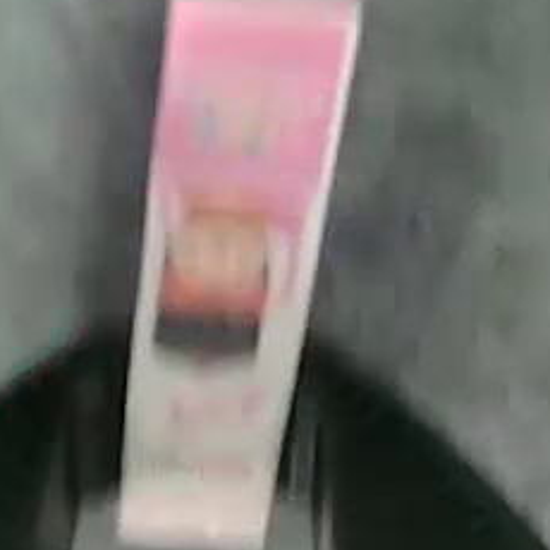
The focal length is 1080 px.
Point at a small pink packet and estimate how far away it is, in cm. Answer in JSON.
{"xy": [259, 39], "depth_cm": 8.9}
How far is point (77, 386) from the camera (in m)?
0.116
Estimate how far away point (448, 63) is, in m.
0.105
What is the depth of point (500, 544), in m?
0.095
